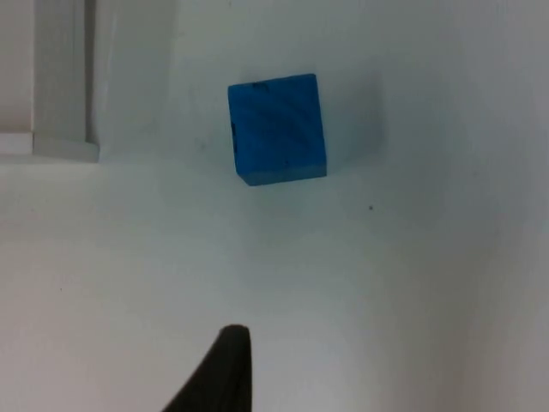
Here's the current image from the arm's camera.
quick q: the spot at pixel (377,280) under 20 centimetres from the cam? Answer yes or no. no
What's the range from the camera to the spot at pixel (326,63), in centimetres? Looking through the camera, the spot at pixel (326,63) is about 33.6 centimetres away.
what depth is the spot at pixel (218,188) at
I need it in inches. The estimated depth of the spot at pixel (218,188) from the camera is 13.2 inches.
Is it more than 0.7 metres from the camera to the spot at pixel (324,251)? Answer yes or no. no
